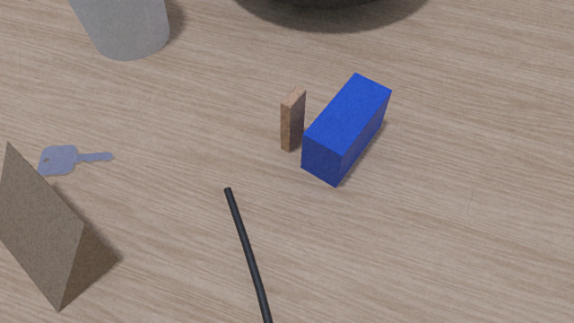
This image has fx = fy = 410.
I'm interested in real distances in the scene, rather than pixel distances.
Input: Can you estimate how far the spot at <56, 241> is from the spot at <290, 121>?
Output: About 6.2 inches.
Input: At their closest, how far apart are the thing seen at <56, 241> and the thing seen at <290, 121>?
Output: About 5.3 inches.
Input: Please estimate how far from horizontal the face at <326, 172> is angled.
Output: About 90°.
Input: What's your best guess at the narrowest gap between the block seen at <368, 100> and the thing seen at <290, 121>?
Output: About 0.5 inches.
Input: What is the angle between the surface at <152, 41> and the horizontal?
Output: About 86°.
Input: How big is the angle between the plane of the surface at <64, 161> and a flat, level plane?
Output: About 0°.
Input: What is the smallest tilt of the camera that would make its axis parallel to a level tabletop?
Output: About 57°.
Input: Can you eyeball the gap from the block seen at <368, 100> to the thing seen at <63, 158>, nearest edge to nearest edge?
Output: About 5.5 inches.
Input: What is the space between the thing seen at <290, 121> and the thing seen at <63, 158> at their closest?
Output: About 4.9 inches.
